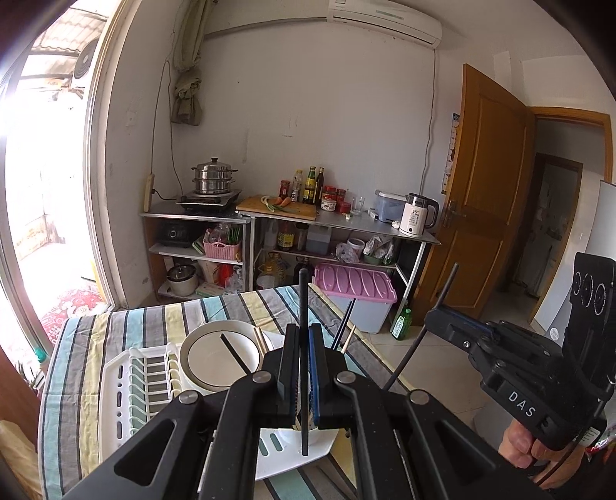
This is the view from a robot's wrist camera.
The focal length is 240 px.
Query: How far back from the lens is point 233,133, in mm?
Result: approx. 1421mm
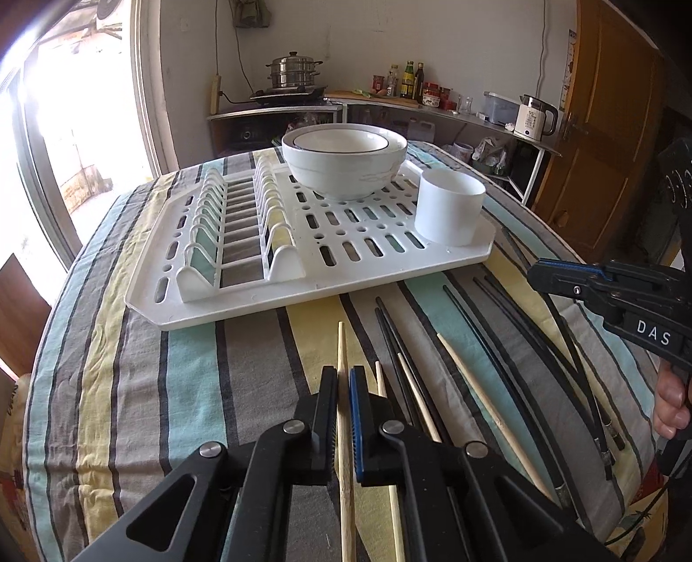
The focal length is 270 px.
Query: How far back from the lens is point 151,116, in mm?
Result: approx. 839mm
